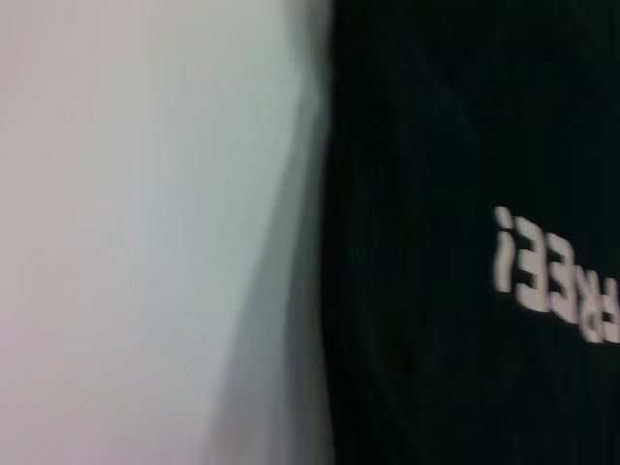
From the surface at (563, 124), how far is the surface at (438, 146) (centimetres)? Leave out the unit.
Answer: 20.4
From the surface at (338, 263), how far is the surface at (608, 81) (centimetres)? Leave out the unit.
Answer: 40.9
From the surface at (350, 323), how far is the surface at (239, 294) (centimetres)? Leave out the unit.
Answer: 4.5
